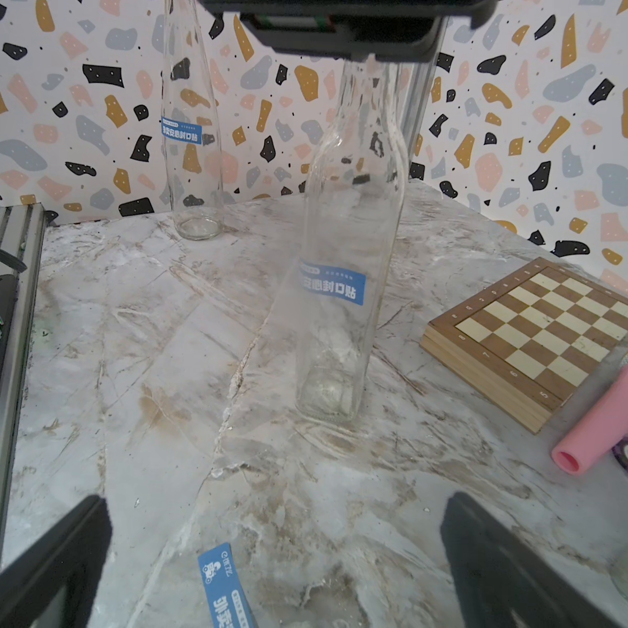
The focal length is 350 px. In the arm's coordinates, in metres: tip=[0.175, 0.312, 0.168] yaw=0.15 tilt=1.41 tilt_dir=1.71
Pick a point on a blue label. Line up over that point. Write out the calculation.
Blue label: pixel (227, 598)
Spot straight below the gripper: below the image
Gap right in the image: about -0.021 m
Gap up in the image: about 0.027 m
Image right, in the arm's axes = (cos(yaw), sin(yaw)) = (cos(0.15), sin(0.15)) = (0.989, 0.149)
Image up, in the arm's axes = (-sin(yaw), cos(yaw)) = (-0.149, 0.989)
Move = gap right * image right + gap up * image up = -0.021 * (0.989, 0.149) + 0.027 * (-0.149, 0.989) = (-0.025, 0.024) m
New position = tip + move = (0.175, 0.312) + (-0.025, 0.024) = (0.150, 0.336) m
Distance to move = sqrt((-0.025)^2 + 0.024^2) = 0.035 m
Lined up before moving (within 0.02 m)? 0.035 >= 0.02, so no
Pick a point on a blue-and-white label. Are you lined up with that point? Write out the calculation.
Blue-and-white label: pixel (324, 280)
Spot straight below the gripper: below the image
Gap right in the image: about 0.027 m
Gap up in the image: about 0.140 m
Image right, in the arm's axes = (cos(yaw), sin(yaw)) = (cos(0.15), sin(0.15)) = (0.989, 0.149)
Image up, in the arm's axes = (-sin(yaw), cos(yaw)) = (-0.149, 0.989)
Move = gap right * image right + gap up * image up = 0.027 * (0.989, 0.149) + 0.140 * (-0.149, 0.989) = (0.006, 0.142) m
New position = tip + move = (0.175, 0.312) + (0.006, 0.142) = (0.181, 0.454) m
Distance to move = sqrt(0.006^2 + 0.142^2) = 0.142 m
Lined up (within 0.02 m)? 0.142 >= 0.02, so no
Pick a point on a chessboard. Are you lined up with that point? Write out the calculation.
Chessboard: pixel (530, 334)
Spot straight below the gripper: below the image
Gap right in the image: about 0.253 m
Gap up in the image: about 0.223 m
Image right, in the arm's axes = (cos(yaw), sin(yaw)) = (cos(0.15), sin(0.15)) = (0.989, 0.149)
Image up, in the arm's axes = (-sin(yaw), cos(yaw)) = (-0.149, 0.989)
Move = gap right * image right + gap up * image up = 0.253 * (0.989, 0.149) + 0.223 * (-0.149, 0.989) = (0.217, 0.258) m
New position = tip + move = (0.175, 0.312) + (0.217, 0.258) = (0.392, 0.570) m
Distance to move = sqrt(0.217^2 + 0.258^2) = 0.337 m
Lined up (within 0.02 m)? 0.337 >= 0.02, so no
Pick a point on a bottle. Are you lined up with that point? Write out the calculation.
Bottle: pixel (356, 186)
Spot straight below the gripper: below the image
Gap right in the image: about 0.037 m
Gap up in the image: about 0.139 m
Image right, in the arm's axes = (cos(yaw), sin(yaw)) = (cos(0.15), sin(0.15)) = (0.989, 0.149)
Image up, in the arm's axes = (-sin(yaw), cos(yaw)) = (-0.149, 0.989)
Move = gap right * image right + gap up * image up = 0.037 * (0.989, 0.149) + 0.139 * (-0.149, 0.989) = (0.016, 0.143) m
New position = tip + move = (0.175, 0.312) + (0.016, 0.143) = (0.191, 0.455) m
Distance to move = sqrt(0.016^2 + 0.143^2) = 0.144 m
Lined up (within 0.02 m)? 0.144 >= 0.02, so no
